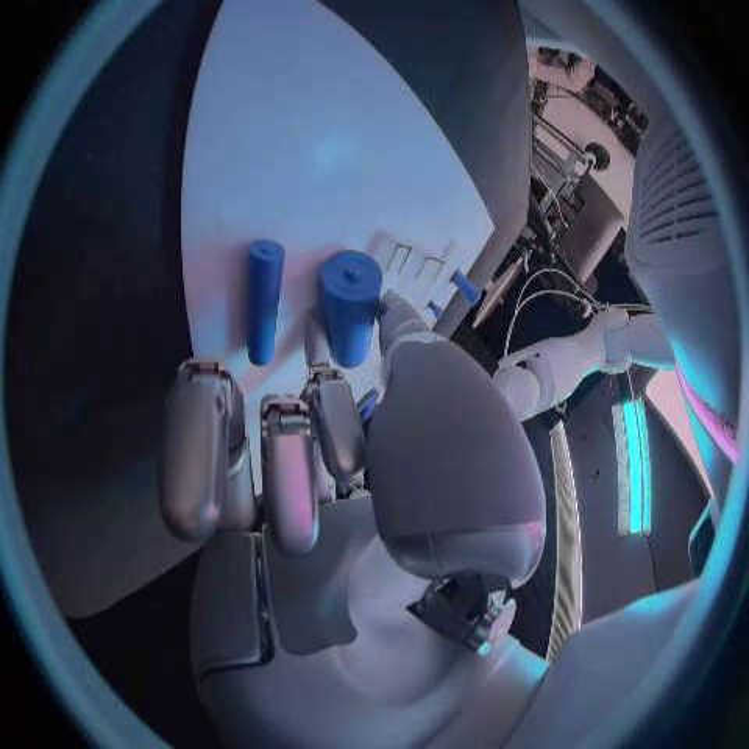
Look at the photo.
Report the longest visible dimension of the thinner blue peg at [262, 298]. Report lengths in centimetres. 4.8
